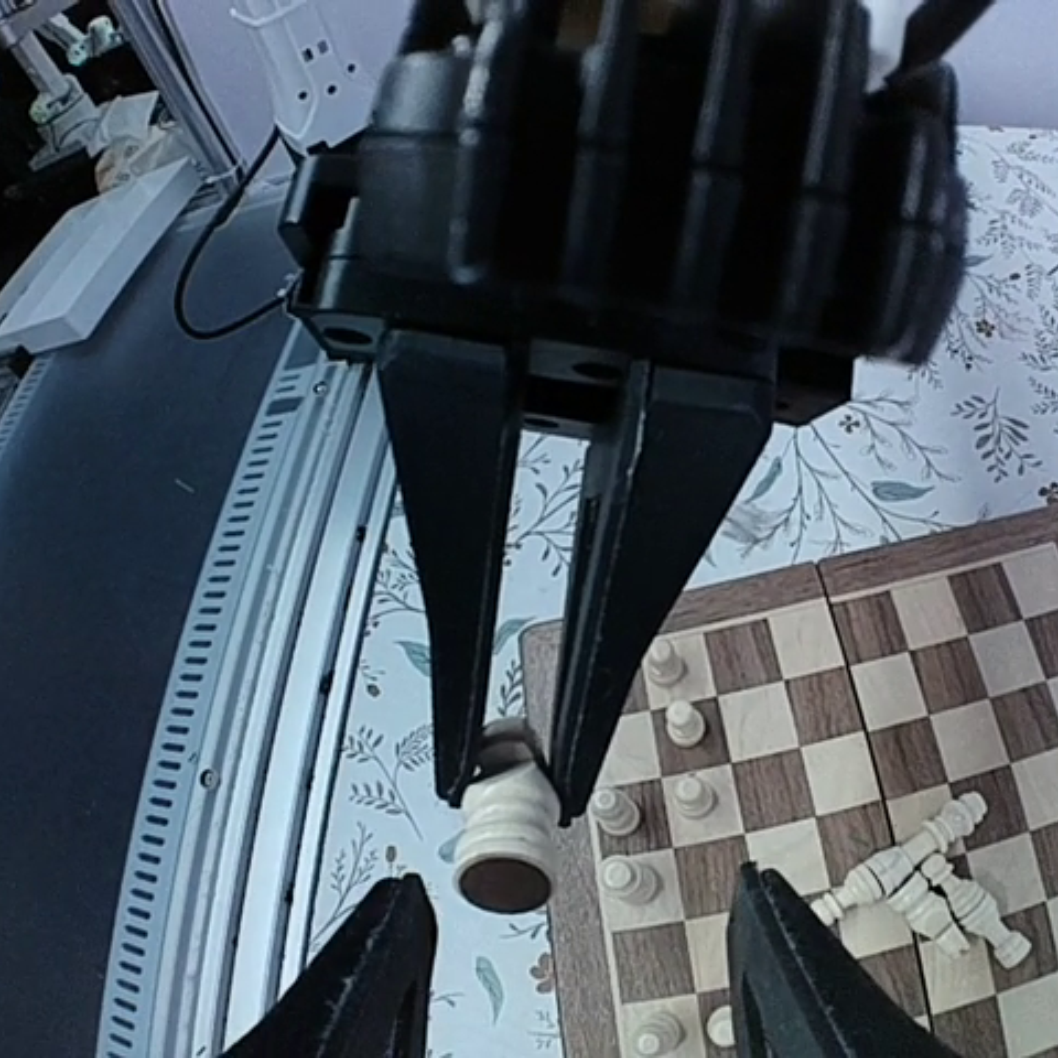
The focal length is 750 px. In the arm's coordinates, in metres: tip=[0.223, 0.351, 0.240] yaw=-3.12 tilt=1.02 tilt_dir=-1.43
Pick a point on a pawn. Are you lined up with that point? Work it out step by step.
Pawn: at (629, 880)
Spot straight below the gripper: (677, 935)
Error right in the image ≈ -0.018 m
Error up in the image ≈ 0.024 m
Image right, in the arm's axes = (cos(yaw), sin(yaw)) = (cos(-3.12), sin(-3.12)) = (-1.000, -0.022)
Image up, in the arm's axes = (-sin(yaw), cos(yaw)) = (0.022, -1.000)
Move = error right * image right + error up * image up = -0.018 * (-1.000, -0.022) + 0.024 * (0.022, -1.000) = (0.019, -0.024) m
Goal = tip + move = (0.223, 0.351) + (0.019, -0.024) = (0.242, 0.327) m
Distance to move = sqrt(0.019^2 + (-0.024)^2) = 0.031 m
Lined up (within 0.02 m)? 0.031 >= 0.02, so no
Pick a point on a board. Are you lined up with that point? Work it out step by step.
Board: at (878, 684)
Spot straight below the gripper: (677, 935)
Error right in the image ≈ 0.093 m
Error up in the image ≈ 0.096 m
Image right, in the arm's axes = (cos(yaw), sin(yaw)) = (cos(-3.12), sin(-3.12)) = (-1.000, -0.022)
Image up, in the arm's axes = (-sin(yaw), cos(yaw)) = (0.022, -1.000)
Move = error right * image right + error up * image up = 0.093 * (-1.000, -0.022) + 0.096 * (0.022, -1.000) = (-0.091, -0.098) m
Goal = tip + move = (0.223, 0.351) + (-0.091, -0.098) = (0.132, 0.253) m
Distance to move = sqrt((-0.091)^2 + (-0.098)^2) = 0.134 m
Lined up (within 0.02 m)? 0.134 >= 0.02, so no
